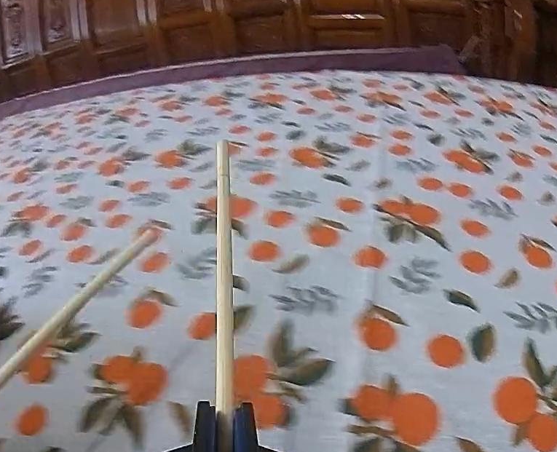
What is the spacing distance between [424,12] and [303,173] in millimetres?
966

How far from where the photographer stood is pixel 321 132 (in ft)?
1.47

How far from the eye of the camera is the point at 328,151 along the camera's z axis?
1.350 feet

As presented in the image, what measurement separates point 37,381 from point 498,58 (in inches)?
33.52

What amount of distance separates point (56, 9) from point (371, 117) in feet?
4.56

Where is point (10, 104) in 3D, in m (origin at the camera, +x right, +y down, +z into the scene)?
(-0.960, -0.495, 1.410)

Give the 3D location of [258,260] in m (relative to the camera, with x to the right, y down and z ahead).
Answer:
(-0.013, 0.022, 0.292)

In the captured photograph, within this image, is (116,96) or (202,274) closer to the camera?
(202,274)

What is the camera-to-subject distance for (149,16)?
4.172 feet

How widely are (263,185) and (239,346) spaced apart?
0.17 metres

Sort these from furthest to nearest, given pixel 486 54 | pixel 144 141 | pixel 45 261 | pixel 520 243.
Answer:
pixel 486 54, pixel 144 141, pixel 45 261, pixel 520 243

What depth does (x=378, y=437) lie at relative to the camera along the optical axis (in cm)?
18.1

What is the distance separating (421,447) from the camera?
17.3 cm

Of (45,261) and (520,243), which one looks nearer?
(520,243)

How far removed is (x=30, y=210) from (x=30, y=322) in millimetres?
178

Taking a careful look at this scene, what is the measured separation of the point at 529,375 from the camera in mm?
196

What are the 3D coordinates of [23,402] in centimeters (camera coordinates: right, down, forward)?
(-14.5, 9.7, 21.1)

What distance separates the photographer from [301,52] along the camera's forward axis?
117.8 centimetres

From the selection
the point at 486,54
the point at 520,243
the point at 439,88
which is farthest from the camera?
the point at 486,54

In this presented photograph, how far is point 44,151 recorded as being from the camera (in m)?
0.54

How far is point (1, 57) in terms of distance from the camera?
1.45 meters

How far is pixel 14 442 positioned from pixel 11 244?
8.72 inches

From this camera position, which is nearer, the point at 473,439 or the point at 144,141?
the point at 473,439
